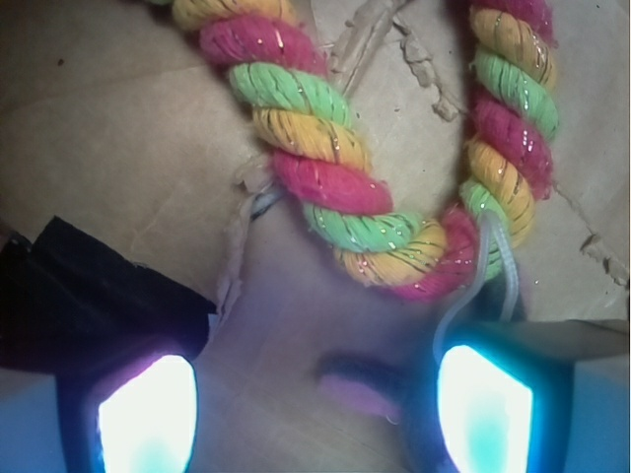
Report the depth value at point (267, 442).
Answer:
Around 9.1 cm
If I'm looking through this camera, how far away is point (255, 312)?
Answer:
Around 8.6 cm
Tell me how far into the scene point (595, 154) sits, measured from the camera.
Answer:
Around 8.3 cm
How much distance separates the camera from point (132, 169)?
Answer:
Around 8.0 cm
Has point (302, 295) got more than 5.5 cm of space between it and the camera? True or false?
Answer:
True
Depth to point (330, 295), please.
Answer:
Around 8.6 cm
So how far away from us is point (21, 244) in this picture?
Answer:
Around 8.1 cm
